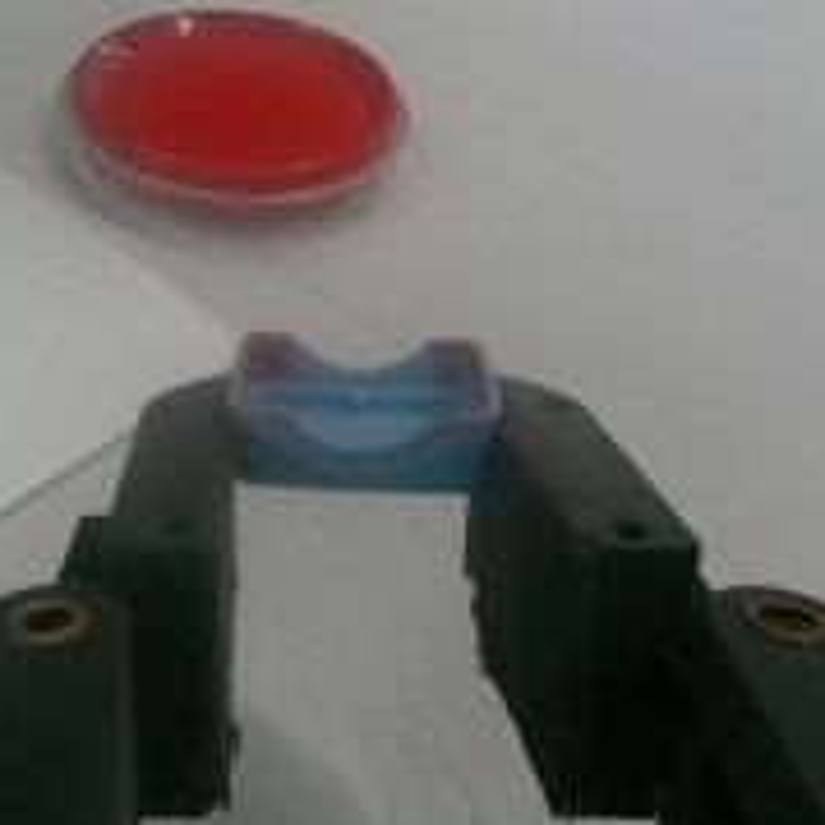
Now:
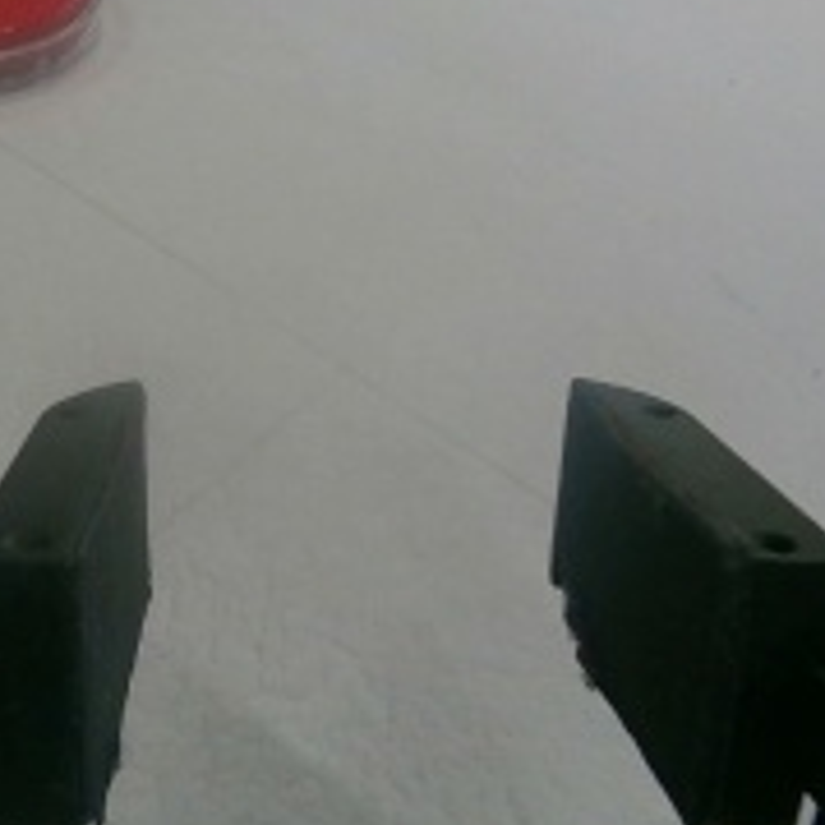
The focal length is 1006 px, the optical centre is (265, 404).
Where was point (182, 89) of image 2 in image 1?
[499, 225]
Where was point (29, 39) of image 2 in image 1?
[347, 173]
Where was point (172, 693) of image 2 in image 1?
out of view
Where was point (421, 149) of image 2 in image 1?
[780, 299]
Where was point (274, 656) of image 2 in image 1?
out of view
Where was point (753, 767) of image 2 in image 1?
on the gripper
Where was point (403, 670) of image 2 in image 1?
out of view
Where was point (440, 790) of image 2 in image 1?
out of view
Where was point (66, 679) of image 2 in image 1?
on the gripper
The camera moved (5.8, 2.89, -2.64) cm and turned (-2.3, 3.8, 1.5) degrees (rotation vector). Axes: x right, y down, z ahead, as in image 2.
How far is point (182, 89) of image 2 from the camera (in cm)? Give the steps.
In image 1: (499, 225)
Lens distortion: small
Corrected for the turn = (499, 225) rotated by (2.3, -3.8, -1.5) degrees = (426, 180)
Shift in x = 426 - 182 = 244 px
Pixels from centre = 426 - 265 = 161 px
Depth = (focal length × move right - pixels from centre × move ahead) / shift = (1006 × 5.8 - 161 × (-2.64)) / 244 = (5834.8 - (-425.04)) / 244 = 6259.84 / 244 = 25.7 cm
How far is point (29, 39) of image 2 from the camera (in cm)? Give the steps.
In image 1: (347, 173)
Lens distortion: small
Corrected for the turn = (347, 173) rotated by (2.3, -3.8, -1.5) degrees = (274, 130)
Shift in x = 274 - 29 = 245 px
Pixels from centre = 274 - 265 = 9 px
Depth = (focal length × move right - pixels from centre × move ahead) / shift = (1006 × 5.8 - 9 × (-2.64)) / 245 = (5834.8 - (-23.76)) / 245 = 5858.56 / 245 = 23.9 cm
